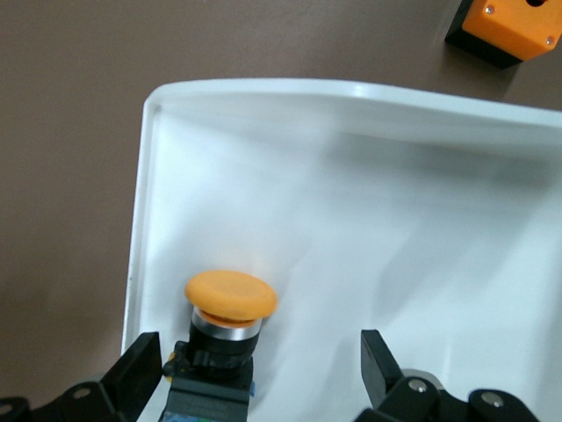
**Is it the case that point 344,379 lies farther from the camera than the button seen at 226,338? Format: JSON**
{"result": true}

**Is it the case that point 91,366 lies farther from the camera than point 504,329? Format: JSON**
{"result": true}

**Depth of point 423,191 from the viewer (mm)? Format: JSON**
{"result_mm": 168}

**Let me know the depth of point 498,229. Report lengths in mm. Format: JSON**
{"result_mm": 177}

